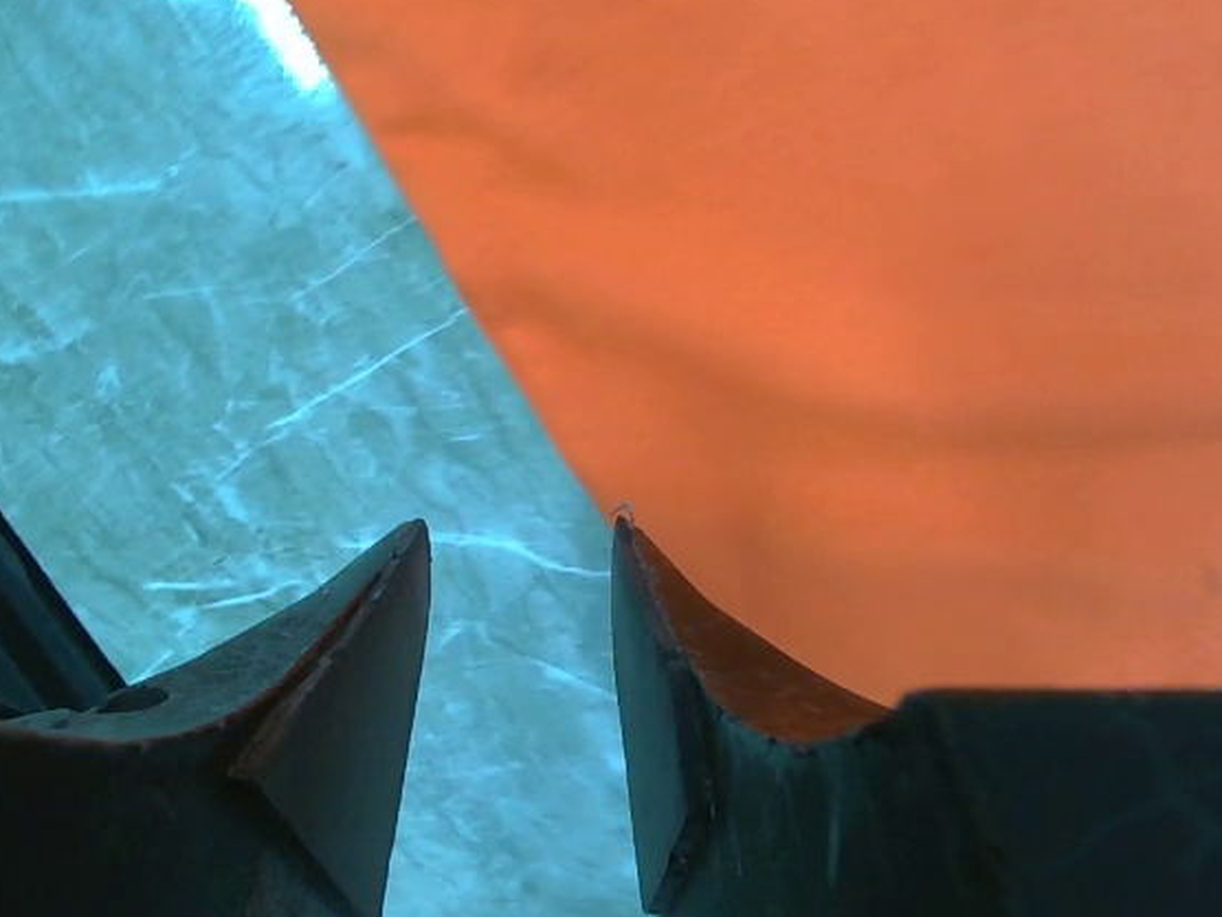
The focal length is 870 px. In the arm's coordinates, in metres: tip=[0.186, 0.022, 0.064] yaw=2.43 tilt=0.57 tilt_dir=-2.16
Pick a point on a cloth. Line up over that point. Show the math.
Cloth: pixel (829, 216)
Spot straight below the gripper: (545, 442)
Gap right in the image ≈ 0.060 m
Gap up in the image ≈ 0.052 m
Image right, in the arm's axes = (cos(yaw), sin(yaw)) = (cos(2.43), sin(2.43)) = (-0.757, 0.653)
Image up, in the arm's axes = (-sin(yaw), cos(yaw)) = (-0.653, -0.757)
Move = gap right * image right + gap up * image up = 0.060 * (-0.757, 0.653) + 0.052 * (-0.653, -0.757) = (-0.079, 0.000) m
New position = tip + move = (0.186, 0.022) + (-0.079, 0.000) = (0.107, 0.022) m
Length of the move = sqrt((-0.079)^2 + 0.000^2) = 0.079 m
Already lined up (within 0.02 m)? 0.079 >= 0.02, so no
